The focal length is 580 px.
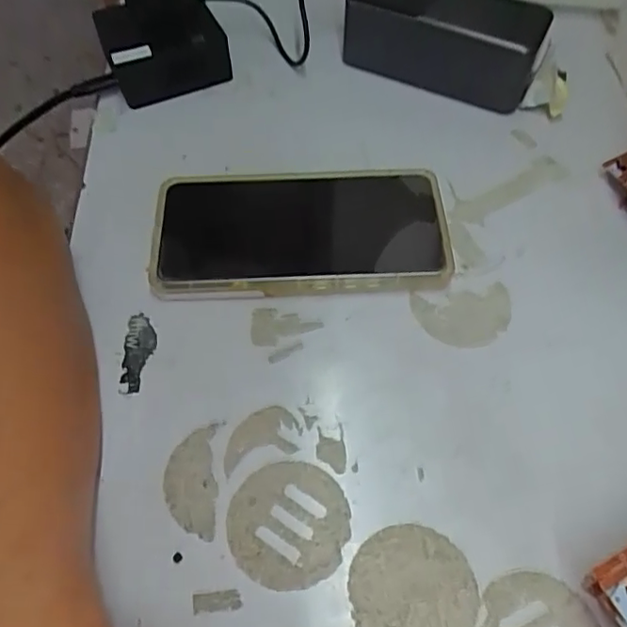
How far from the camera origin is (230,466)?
0.890 feet

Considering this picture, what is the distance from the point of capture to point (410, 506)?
10.38 inches

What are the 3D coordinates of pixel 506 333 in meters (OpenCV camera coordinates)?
(0.104, 0.011, 0.311)

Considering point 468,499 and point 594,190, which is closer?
point 468,499

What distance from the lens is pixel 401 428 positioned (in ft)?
0.93

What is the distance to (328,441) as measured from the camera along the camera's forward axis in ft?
0.91

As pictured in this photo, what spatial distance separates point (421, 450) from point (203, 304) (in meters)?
0.14

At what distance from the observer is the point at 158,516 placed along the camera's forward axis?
0.26 metres

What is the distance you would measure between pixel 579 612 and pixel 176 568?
171mm

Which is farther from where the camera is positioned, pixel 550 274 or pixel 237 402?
pixel 550 274

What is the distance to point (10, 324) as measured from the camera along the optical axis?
25.4 cm

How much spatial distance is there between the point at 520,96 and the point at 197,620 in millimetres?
380

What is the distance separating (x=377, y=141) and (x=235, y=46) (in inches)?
5.08

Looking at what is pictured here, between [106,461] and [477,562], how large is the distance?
0.574 ft

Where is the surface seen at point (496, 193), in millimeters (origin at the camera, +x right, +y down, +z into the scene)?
(115, -75, 362)

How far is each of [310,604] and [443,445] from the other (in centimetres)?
9.4

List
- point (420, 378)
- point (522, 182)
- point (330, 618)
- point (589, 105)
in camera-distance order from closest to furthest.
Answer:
1. point (330, 618)
2. point (420, 378)
3. point (522, 182)
4. point (589, 105)

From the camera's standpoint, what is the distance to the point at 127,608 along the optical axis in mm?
242

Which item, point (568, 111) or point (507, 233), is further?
point (568, 111)

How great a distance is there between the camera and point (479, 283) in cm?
32.8

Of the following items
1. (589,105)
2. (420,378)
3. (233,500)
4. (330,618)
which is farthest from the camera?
(589,105)

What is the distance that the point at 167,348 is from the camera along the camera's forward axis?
0.30 m

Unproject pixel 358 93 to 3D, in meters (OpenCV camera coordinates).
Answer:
(0.033, -0.163, 0.429)
